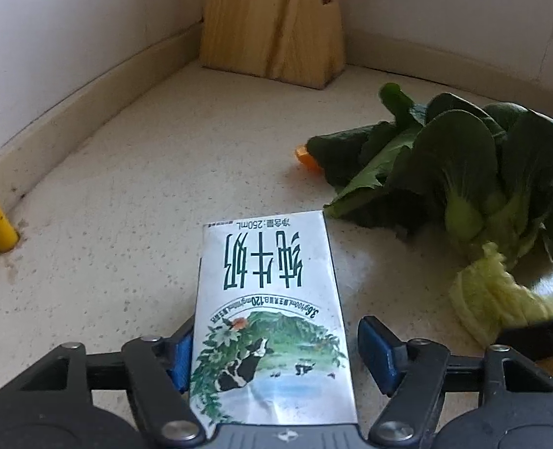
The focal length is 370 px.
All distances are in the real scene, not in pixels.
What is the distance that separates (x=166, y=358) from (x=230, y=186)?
16.6 centimetres

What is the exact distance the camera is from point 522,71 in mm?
356

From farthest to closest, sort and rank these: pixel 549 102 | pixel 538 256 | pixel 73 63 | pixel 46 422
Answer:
pixel 549 102, pixel 73 63, pixel 538 256, pixel 46 422

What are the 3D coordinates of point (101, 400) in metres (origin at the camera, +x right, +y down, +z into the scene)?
(-0.078, 0.077, 0.134)

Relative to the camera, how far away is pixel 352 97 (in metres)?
0.357

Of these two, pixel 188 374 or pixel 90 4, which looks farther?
pixel 90 4

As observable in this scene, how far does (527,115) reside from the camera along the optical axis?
0.142m

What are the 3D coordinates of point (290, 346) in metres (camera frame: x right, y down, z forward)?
(0.004, 0.037, 0.108)

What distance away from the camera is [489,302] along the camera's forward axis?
0.511 ft

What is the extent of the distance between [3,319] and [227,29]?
359 millimetres

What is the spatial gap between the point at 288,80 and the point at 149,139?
170 millimetres

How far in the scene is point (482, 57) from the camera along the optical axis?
37.0cm

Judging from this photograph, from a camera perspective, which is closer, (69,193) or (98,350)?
(98,350)

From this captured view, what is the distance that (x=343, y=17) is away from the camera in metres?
0.404

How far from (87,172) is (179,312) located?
0.161m

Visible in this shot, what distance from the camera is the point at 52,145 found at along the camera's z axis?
10.47 inches

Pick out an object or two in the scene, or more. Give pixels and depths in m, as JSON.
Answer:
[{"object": "bench", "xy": [97, 201], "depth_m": 0.238}, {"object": "milk carton", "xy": [272, 319], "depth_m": 0.114}]

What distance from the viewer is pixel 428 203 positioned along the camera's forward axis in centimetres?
20.9
